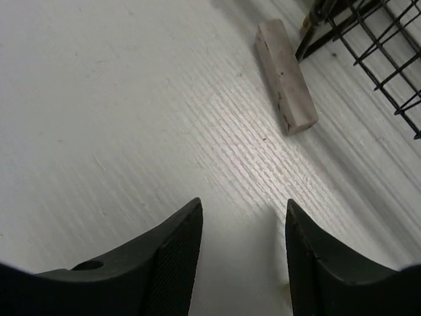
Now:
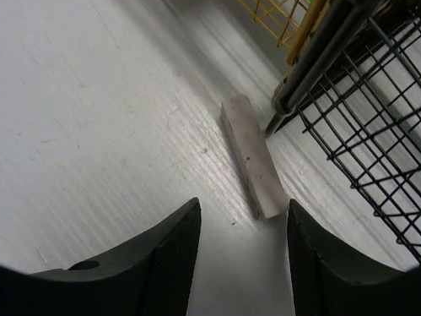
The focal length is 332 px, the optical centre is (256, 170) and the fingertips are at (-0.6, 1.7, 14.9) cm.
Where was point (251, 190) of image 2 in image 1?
[283, 105]
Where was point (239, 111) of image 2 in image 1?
[274, 33]
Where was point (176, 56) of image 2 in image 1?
out of view
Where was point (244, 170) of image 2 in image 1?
[276, 86]
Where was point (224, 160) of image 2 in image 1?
[256, 83]
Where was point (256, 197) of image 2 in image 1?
[289, 108]
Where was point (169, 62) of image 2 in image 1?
out of view
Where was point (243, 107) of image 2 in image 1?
[277, 29]
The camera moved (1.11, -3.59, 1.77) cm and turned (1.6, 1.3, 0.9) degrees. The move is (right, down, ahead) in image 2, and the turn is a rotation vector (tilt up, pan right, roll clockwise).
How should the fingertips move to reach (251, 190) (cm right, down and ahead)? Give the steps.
Same point in image 1: (283, 105)
Lens distortion: small
Without the rotation = (283, 105) rotated by (-1.6, -1.3, -0.9) degrees = (274, 114)
Parallax in y = 114 - 190 = -76 px
Pixels from centre = 114 - 170 = -56 px
Depth = (focal length · move down - pixels from centre · move ahead) / parallax = (332 · (-3.59) - (-56) · 1.77) / (-76) = (-1191.88 - (-99.12)) / (-76) = -1092.76 / (-76) = 14.4 cm
Right of the camera = (x - centre x) · depth / focal length = (251 - 256) · 14.4 / 332 = -0.2 cm
Down from the camera = (y - centre y) · depth / focal length = (190 - 170) · 14.4 / 332 = 0.9 cm
From the fingertips = (right, down, depth) - fingertips = (-0.2, 0.9, 14.4) - (-0.6, 1.7, 14.9) = (0.4, -0.8, -0.5) cm
Between the fingers? maybe
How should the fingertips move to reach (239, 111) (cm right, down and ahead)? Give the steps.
Same point in image 1: (274, 33)
Lens distortion: small
Without the rotation = (274, 33) rotated by (-1.6, -1.3, -0.9) degrees = (264, 44)
Parallax in y = 44 - 111 = -67 px
Pixels from centre = 44 - 170 = -126 px
Depth = (focal length · move down - pixels from centre · move ahead) / parallax = (332 · (-3.59) - (-126) · 1.77) / (-67) = (-1191.88 - (-223.02)) / (-67) = -968.86 / (-67) = 14.5 cm
Right of the camera = (x - centre x) · depth / focal length = (239 - 256) · 14.5 / 332 = -0.7 cm
Down from the camera = (y - centre y) · depth / focal length = (111 - 170) · 14.5 / 332 = -2.6 cm
From the fingertips = (right, down, depth) - fingertips = (-0.7, -2.6, 14.5) - (-0.6, 1.7, 14.9) = (-0.1, -4.3, -0.4) cm
Between the fingers? no
